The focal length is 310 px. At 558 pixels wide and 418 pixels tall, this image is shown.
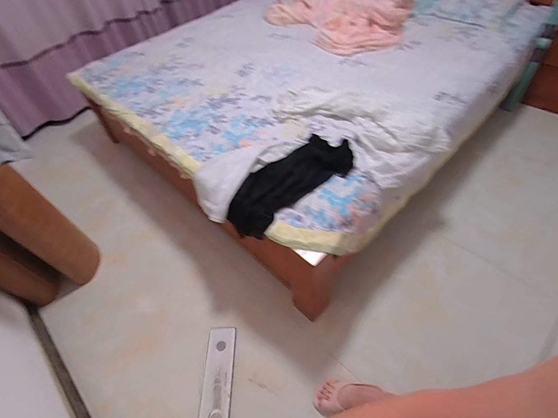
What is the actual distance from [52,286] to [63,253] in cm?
17.2

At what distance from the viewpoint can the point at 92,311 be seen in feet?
4.729

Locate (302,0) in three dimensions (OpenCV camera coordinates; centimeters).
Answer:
(17.2, -152.5, 223.2)

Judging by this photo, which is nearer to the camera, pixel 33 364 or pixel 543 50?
pixel 33 364

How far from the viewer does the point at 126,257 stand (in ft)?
5.257

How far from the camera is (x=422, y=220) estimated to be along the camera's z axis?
1552 mm

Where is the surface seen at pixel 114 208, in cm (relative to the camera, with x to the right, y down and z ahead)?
(-100.8, -0.2, 187.2)

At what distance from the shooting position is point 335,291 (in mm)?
1299

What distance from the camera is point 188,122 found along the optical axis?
58.75 inches

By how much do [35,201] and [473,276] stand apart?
6.386 ft

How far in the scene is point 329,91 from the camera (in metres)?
1.428

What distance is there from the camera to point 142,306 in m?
1.472

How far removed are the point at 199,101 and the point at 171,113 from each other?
0.508 ft

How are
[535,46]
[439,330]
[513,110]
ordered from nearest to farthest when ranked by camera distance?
[439,330], [535,46], [513,110]

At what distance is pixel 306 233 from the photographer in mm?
1005

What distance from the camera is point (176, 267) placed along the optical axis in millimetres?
1561

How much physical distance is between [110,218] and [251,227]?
117.5cm

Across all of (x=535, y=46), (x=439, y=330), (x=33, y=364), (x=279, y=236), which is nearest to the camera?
(x=279, y=236)

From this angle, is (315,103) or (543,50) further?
(543,50)

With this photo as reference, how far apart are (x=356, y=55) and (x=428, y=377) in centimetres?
170.5

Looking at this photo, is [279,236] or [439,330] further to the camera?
[439,330]

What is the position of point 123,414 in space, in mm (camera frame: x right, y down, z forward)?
(-600, 793, 1179)

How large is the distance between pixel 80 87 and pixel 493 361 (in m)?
2.467
